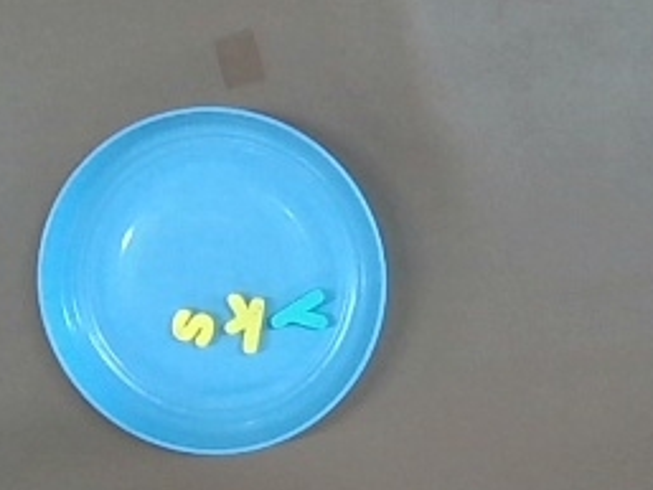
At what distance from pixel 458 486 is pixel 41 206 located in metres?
0.299

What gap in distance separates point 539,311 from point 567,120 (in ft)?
0.367

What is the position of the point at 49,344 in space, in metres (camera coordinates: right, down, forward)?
(-0.166, 0.060, 0.589)

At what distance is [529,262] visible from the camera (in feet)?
1.901

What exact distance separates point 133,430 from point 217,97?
0.654ft

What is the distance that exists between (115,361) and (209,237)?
92mm

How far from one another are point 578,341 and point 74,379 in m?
0.295

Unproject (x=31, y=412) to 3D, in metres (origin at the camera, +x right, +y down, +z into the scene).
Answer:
(-0.179, 0.102, 0.591)

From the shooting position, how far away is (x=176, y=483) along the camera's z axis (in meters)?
0.591

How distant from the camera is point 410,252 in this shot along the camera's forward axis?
1.906 feet

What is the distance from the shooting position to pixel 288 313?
575 mm

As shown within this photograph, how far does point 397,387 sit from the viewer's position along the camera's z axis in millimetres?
584

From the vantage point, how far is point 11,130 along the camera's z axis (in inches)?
23.02

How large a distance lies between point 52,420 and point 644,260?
366mm

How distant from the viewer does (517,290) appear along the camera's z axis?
580mm

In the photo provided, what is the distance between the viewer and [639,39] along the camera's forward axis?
1.878 feet

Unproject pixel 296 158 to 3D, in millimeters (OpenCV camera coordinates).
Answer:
(-18, -48, 571)

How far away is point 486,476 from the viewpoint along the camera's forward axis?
585 mm
